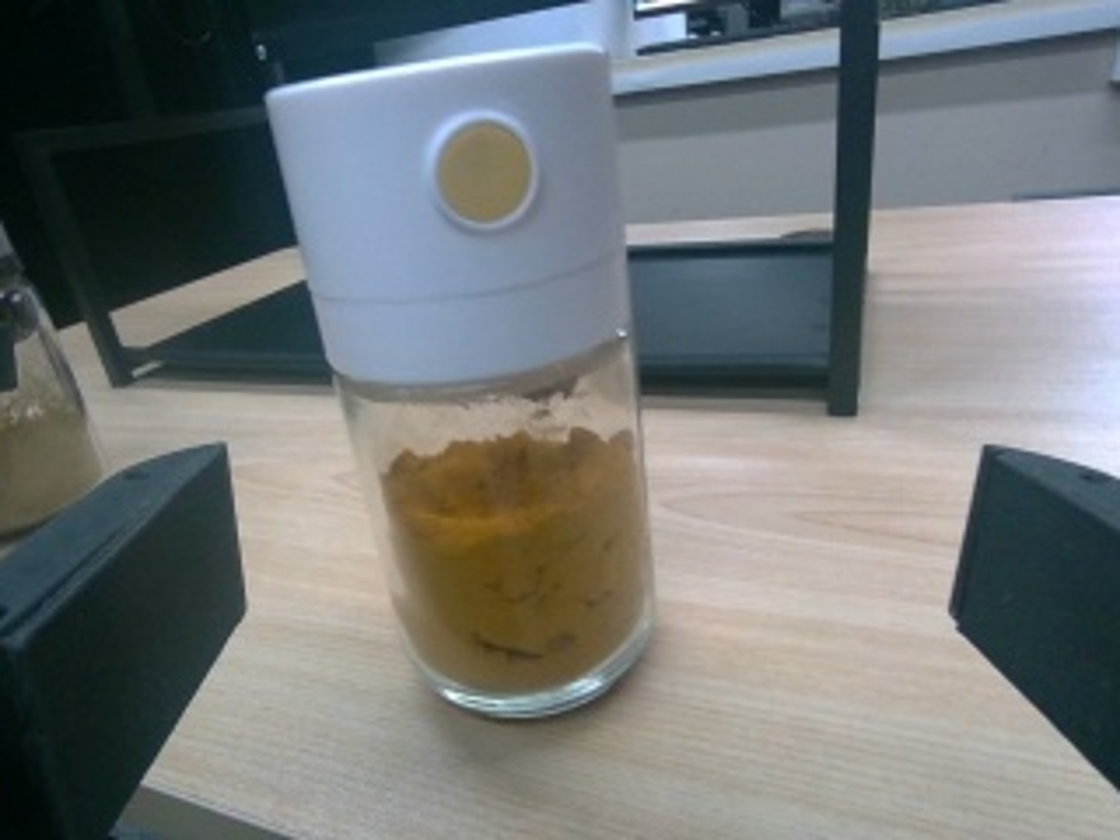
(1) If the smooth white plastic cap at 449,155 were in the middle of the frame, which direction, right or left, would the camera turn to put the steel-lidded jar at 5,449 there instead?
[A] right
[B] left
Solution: [B] left
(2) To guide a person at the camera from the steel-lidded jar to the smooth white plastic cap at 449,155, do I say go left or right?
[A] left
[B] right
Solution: [B] right
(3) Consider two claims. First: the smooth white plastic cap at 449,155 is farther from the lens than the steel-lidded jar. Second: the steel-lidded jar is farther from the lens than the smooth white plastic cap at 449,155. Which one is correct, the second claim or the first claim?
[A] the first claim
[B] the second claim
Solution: [B] the second claim
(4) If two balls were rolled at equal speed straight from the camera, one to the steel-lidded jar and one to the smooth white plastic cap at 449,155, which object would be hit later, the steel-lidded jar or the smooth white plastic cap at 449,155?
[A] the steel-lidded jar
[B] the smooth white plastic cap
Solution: [A] the steel-lidded jar
